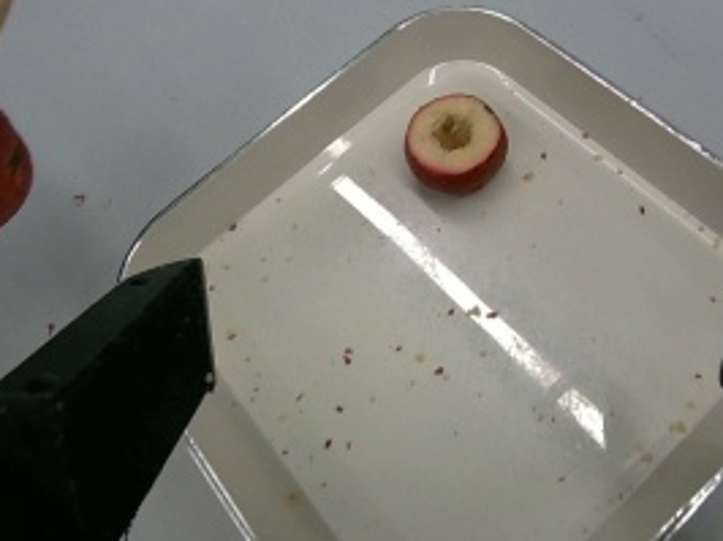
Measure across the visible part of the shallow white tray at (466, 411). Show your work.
Real size ≈ 15.4 cm
Edges: (234, 518), (701, 148)
Apparent size = √((701 − 234)² + (518 − 148)²) = 596 px
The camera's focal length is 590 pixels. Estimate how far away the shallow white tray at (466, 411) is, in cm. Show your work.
Distance from the camera = focal length × real size ÷ apparent size = 590 × 15.4 ÷ 596 = 15.2 cm
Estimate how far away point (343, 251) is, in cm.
17.9
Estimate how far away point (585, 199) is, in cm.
17.4
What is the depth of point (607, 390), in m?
0.152
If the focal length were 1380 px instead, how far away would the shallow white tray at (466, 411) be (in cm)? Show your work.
Distance from the camera = focal length × real size ÷ apparent size = 1380 × 15.4 ÷ 596 = 35.7 cm
